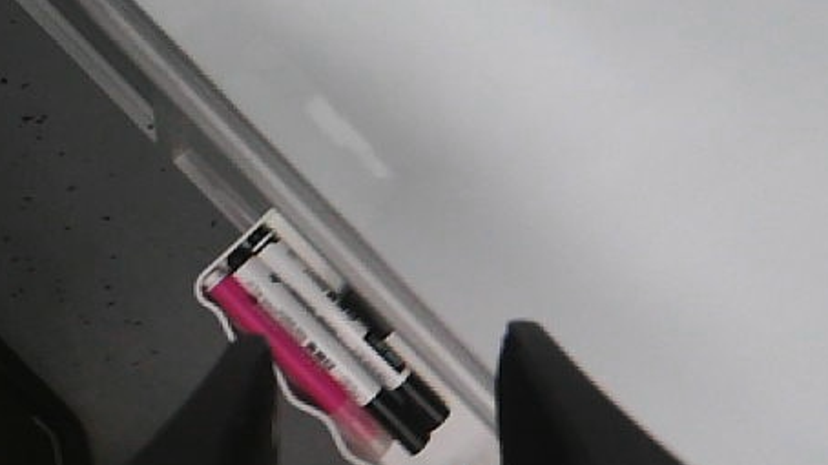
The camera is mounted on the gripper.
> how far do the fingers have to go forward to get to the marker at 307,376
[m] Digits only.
0.306
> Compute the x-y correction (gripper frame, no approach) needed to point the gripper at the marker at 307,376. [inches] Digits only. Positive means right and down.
[-1.7, 8.2]
